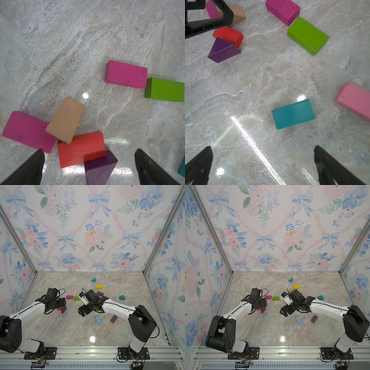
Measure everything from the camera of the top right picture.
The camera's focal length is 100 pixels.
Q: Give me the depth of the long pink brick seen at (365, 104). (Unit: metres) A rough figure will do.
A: Approx. 0.14 metres.
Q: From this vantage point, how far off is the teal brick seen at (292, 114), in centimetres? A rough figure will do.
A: Approx. 16 centimetres.
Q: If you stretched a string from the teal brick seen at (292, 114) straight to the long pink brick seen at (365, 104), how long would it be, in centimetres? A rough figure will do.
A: Approx. 10 centimetres.
